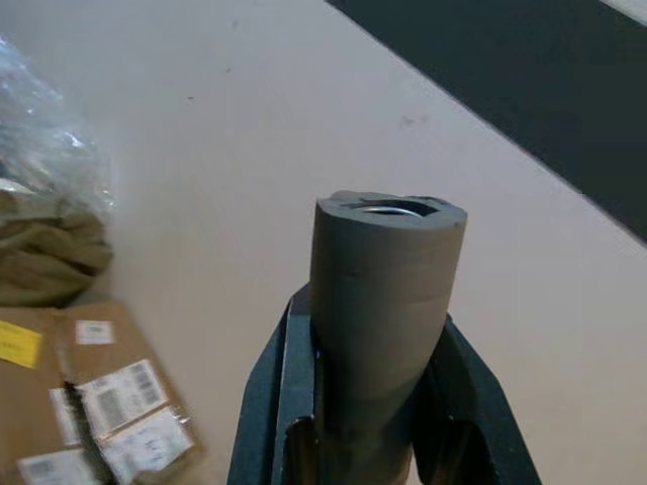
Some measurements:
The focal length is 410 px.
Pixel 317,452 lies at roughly 6 cm from the camera.
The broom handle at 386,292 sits 6 cm from the camera.
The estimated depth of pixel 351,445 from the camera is 7 cm.
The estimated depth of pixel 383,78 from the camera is 68 cm.
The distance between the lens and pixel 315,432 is 6 cm.
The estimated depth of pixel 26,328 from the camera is 68 cm.
